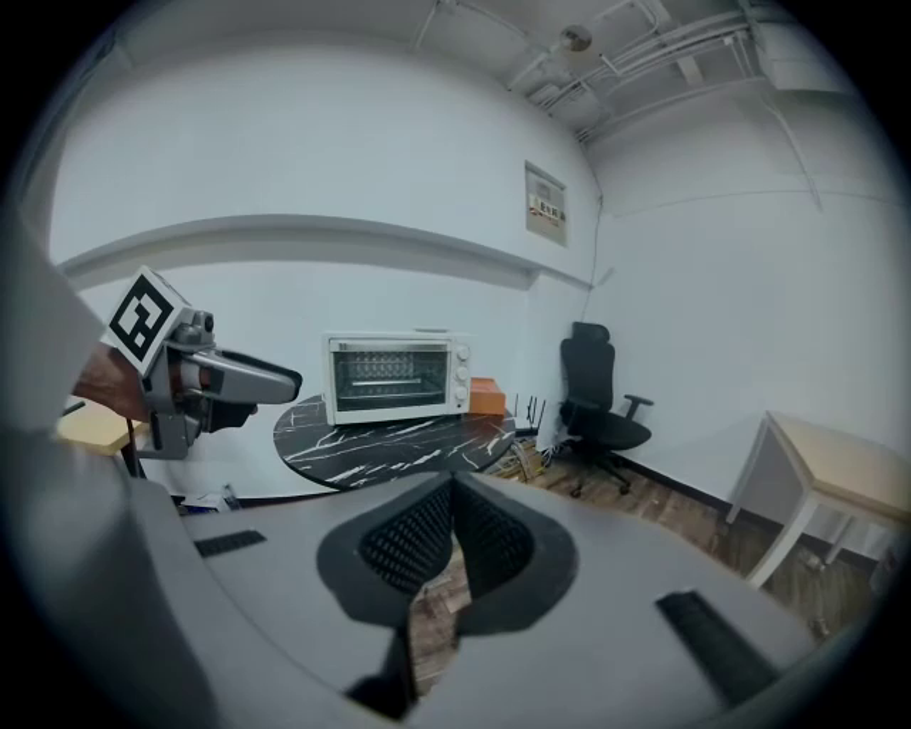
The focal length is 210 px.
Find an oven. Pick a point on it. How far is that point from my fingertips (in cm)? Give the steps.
Where the fingertips would meet: pixel (446, 466), depth ≈ 10.7 cm
Oven: pixel (390, 376), depth ≈ 57.5 cm
Forward = object depth - fingertip depth = 57.5 - 10.7 = 46.8 cm
Right of the fingertips ≈ -18.3 cm
Down from the fingertips ≈ -2.2 cm
Straight-line distance = √(forward² + right² + down²) = √(46.8² + (-18.3)² + (-2.2)²) = 50.3 cm
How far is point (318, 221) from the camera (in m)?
0.73
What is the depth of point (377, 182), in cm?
75.3
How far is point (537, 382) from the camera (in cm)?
149.8
